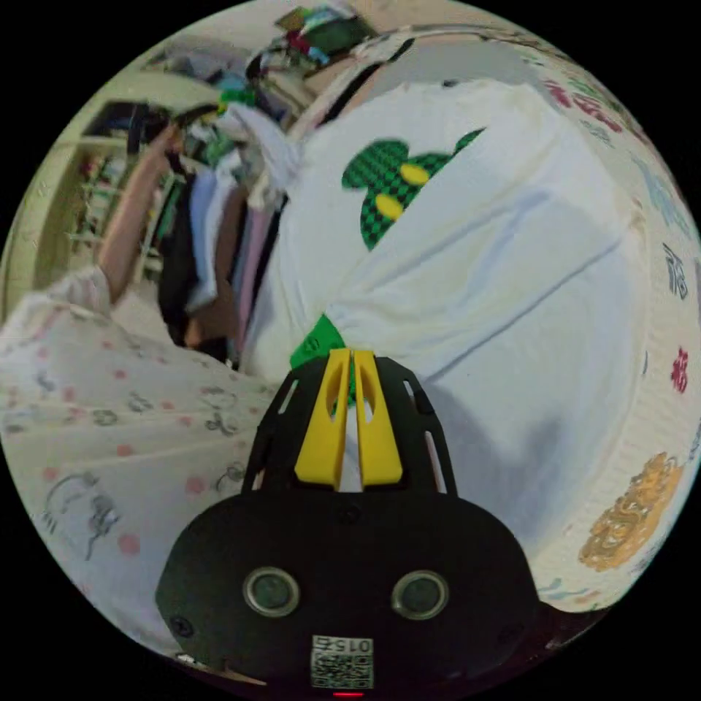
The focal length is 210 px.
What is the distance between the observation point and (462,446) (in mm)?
175

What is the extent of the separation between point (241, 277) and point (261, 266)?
0.198 ft

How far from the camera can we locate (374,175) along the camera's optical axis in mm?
250

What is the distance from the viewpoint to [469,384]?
0.174 metres

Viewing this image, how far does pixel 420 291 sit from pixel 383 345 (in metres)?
0.071

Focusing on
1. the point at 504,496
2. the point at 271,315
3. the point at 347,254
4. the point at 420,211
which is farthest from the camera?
the point at 271,315

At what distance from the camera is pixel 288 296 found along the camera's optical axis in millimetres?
360

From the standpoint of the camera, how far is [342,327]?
259 mm

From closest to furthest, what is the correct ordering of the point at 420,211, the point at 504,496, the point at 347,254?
the point at 504,496
the point at 420,211
the point at 347,254

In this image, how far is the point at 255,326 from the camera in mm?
433

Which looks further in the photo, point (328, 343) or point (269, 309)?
point (269, 309)

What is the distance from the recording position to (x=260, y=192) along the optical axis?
1.819 ft

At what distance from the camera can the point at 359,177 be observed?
268 millimetres

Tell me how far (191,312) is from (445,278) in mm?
464

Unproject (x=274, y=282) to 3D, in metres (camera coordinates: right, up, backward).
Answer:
(-0.150, 0.149, -0.392)

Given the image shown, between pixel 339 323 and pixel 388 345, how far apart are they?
74 mm

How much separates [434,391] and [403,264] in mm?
140

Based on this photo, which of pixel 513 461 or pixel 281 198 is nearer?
pixel 513 461

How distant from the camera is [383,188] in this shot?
24.1 centimetres

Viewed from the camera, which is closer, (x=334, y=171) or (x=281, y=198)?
(x=334, y=171)

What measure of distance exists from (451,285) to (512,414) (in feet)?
0.444

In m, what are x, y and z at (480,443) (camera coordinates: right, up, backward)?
(0.128, -0.084, -0.165)

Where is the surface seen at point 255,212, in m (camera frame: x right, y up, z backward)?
(-0.271, 0.417, -0.482)
